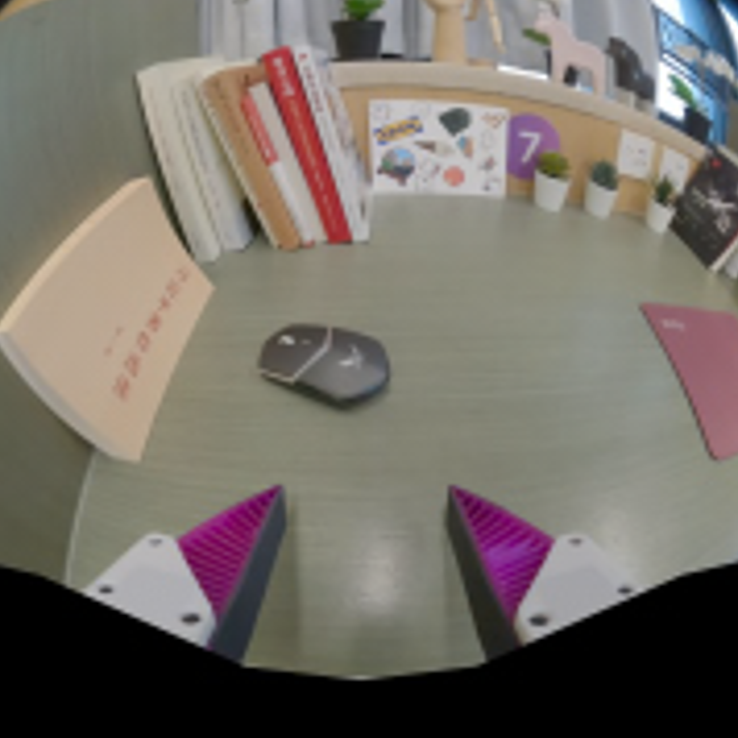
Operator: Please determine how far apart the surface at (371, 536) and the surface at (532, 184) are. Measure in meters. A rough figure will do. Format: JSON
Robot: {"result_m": 0.57}
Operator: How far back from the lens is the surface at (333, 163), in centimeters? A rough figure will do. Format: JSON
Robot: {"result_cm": 33}
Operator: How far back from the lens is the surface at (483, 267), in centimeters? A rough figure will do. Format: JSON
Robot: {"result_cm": 38}
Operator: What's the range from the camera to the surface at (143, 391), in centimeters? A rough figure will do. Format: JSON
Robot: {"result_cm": 26}
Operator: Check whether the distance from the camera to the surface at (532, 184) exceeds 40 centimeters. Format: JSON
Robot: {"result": true}
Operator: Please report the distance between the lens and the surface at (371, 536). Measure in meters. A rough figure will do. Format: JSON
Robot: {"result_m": 0.21}
